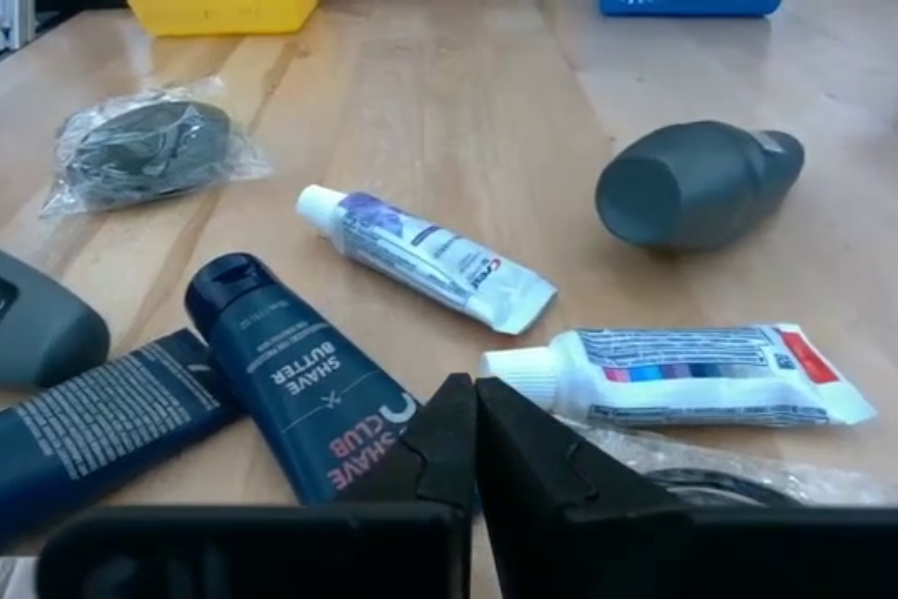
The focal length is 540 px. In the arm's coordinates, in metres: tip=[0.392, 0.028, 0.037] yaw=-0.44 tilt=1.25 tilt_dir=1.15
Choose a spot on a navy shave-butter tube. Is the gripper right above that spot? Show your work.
Navy shave-butter tube: at (54, 451)
Where the gripper would land: (467, 510)
Offset right in the image ~ -0.102 m
Offset up in the image ~ 0.007 m
Image right, in the arm's axes = (cos(yaw), sin(yaw)) = (cos(-0.44), sin(-0.44)) = (0.905, -0.426)
Image up, in the arm's axes = (-sin(yaw), cos(yaw)) = (0.426, 0.905)
Move = offset right * image right + offset up * image up = -0.102 * (0.905, -0.426) + 0.007 * (0.426, 0.905) = (-0.089, 0.050) m
Target = tip + move = (0.392, 0.028) + (-0.089, 0.050) = (0.303, 0.078) m
Distance to move = sqrt((-0.089)**2 + 0.050**2) = 0.102 m
Lined up (within 0.02 m)? 0.102 >= 0.02, so no
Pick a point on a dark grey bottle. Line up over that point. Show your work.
Dark grey bottle: at (700, 180)
Where the gripper would land: (467, 510)
Offset right in the image ~ 0.082 m
Offset up in the image ~ 0.088 m
Image right, in the arm's axes = (cos(yaw), sin(yaw)) = (cos(-0.44), sin(-0.44)) = (0.905, -0.426)
Image up, in the arm's axes = (-sin(yaw), cos(yaw)) = (0.426, 0.905)
Move = offset right * image right + offset up * image up = 0.082 * (0.905, -0.426) + 0.088 * (0.426, 0.905) = (0.112, 0.045) m
Target = tip + move = (0.392, 0.028) + (0.112, 0.045) = (0.504, 0.073) m
Distance to move = sqrt(0.112**2 + 0.045**2) = 0.121 m
Lined up before moving (within 0.02 m)? 0.121 >= 0.02, so no
